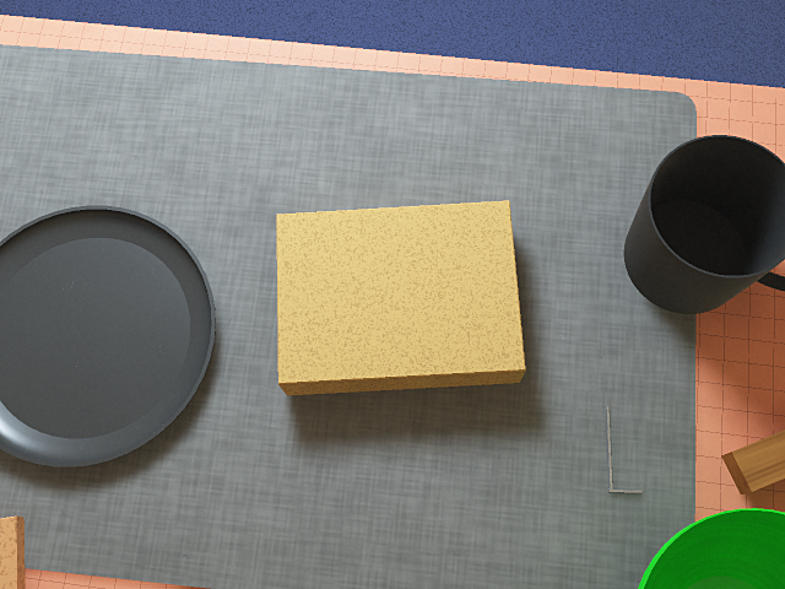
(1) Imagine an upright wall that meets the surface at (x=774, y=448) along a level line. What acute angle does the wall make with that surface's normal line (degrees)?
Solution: approx. 0°
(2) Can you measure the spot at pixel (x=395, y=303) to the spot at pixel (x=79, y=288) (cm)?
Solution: approx. 23.2 cm
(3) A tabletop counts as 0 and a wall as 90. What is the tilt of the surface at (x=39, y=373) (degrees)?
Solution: approx. 0°
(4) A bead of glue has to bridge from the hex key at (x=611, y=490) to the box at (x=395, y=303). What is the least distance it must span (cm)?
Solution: approx. 5.9 cm
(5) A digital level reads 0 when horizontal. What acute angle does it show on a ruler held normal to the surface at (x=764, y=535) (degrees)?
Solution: approx. 28°
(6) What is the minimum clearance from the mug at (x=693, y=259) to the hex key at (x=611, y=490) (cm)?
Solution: approx. 7.9 cm
